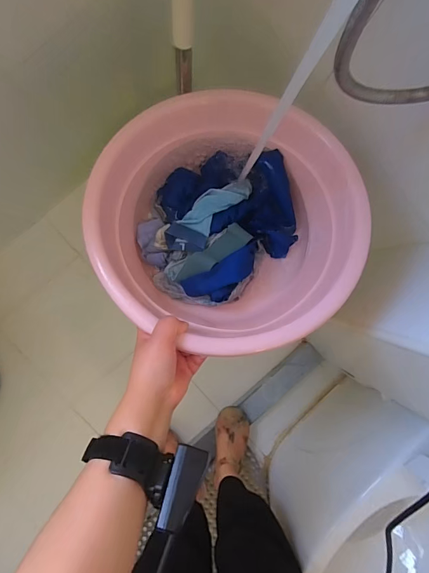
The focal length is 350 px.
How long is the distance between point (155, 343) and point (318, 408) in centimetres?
73.9

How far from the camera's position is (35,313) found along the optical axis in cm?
109.2

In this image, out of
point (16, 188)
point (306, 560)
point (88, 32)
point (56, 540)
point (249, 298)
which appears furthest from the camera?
point (16, 188)

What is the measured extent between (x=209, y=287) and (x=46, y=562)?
0.318 meters

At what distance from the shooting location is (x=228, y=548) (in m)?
0.681

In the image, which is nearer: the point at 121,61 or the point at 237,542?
the point at 237,542

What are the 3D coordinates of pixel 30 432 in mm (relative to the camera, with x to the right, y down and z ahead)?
(-589, 469, 1137)

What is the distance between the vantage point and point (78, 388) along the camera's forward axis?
1207 millimetres

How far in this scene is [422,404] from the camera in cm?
71.3

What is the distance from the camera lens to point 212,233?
1.618 feet

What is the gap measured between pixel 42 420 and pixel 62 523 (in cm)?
103.2

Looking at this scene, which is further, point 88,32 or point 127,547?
point 88,32

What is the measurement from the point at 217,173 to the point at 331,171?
158 mm

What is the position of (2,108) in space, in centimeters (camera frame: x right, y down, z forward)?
(-43.7, -36.8, 73.3)

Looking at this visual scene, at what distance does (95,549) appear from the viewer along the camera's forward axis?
25.3 cm

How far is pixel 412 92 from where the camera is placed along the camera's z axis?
13.72 inches

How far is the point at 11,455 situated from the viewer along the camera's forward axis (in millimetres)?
1107

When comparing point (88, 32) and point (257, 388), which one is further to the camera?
point (257, 388)

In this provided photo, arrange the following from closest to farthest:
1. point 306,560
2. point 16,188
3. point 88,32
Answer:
point 306,560
point 88,32
point 16,188

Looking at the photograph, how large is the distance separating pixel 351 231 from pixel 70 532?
0.412 metres

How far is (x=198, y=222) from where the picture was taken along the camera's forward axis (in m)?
0.483

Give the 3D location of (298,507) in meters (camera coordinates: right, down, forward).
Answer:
(0.175, 0.460, 0.738)

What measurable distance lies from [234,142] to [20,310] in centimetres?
86.7
